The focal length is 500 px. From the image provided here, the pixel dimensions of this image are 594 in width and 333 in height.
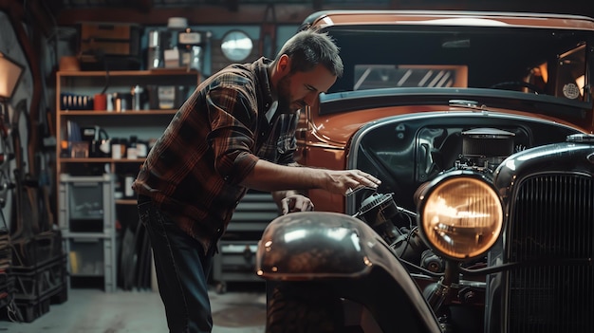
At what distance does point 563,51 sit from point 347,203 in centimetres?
156

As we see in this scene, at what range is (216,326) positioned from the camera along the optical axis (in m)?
3.62

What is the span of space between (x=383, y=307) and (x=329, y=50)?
92 centimetres

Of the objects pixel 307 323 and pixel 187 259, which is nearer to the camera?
pixel 307 323

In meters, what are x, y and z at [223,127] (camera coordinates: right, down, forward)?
(-0.23, -0.12, 1.55)

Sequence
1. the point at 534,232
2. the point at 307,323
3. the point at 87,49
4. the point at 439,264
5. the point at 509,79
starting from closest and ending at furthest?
the point at 307,323
the point at 534,232
the point at 439,264
the point at 509,79
the point at 87,49

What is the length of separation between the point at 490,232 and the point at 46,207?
13.7 ft

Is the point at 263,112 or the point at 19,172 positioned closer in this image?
the point at 263,112

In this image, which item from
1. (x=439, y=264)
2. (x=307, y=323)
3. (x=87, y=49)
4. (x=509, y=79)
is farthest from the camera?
(x=87, y=49)

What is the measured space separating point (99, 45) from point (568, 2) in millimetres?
4731

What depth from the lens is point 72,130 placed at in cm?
499

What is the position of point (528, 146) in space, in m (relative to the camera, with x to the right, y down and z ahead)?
(1.02, -0.09, 2.22)

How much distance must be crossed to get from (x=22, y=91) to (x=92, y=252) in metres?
1.68

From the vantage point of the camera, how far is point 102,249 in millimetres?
4672

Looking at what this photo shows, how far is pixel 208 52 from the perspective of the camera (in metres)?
5.26

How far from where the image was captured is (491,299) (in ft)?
4.58

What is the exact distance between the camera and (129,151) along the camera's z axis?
4.93 metres

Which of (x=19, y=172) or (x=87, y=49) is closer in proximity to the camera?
(x=19, y=172)

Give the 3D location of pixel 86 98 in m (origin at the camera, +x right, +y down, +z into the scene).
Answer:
(-2.10, -0.68, 5.01)

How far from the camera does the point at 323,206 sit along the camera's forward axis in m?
2.25

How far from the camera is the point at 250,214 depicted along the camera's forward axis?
455 cm

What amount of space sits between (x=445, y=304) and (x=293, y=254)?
0.88m

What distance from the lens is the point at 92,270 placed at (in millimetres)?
4680
